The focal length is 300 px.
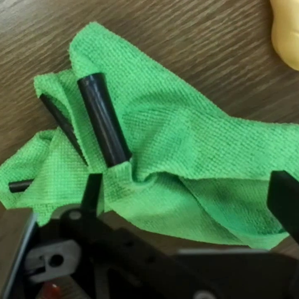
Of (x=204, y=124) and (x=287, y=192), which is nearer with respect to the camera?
(x=287, y=192)

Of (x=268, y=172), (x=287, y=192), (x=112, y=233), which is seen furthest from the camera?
(x=268, y=172)

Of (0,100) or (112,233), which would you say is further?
(0,100)

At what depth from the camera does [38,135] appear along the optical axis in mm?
196

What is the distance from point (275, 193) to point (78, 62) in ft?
0.408

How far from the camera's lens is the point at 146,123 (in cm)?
18.1

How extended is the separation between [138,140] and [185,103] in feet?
0.116

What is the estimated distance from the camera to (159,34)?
19.1cm

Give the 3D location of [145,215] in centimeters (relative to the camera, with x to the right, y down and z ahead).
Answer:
(-0.2, 4.1, 18.9)

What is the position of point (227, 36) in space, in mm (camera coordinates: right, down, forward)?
(49, -71, 194)

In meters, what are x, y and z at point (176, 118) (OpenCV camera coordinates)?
(0.016, -0.018, 0.177)

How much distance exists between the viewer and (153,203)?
0.183m

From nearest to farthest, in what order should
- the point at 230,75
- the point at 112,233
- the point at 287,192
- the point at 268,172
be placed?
1. the point at 112,233
2. the point at 287,192
3. the point at 268,172
4. the point at 230,75

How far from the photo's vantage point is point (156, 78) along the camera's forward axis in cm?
17.7

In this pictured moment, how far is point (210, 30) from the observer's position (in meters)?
0.193

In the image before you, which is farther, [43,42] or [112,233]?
[43,42]

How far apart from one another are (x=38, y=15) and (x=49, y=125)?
0.068m

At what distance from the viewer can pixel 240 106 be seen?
0.689 ft

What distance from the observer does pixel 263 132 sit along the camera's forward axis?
0.176 m

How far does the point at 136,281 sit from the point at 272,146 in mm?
128

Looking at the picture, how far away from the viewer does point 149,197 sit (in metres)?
0.181

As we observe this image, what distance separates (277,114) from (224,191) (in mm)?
71
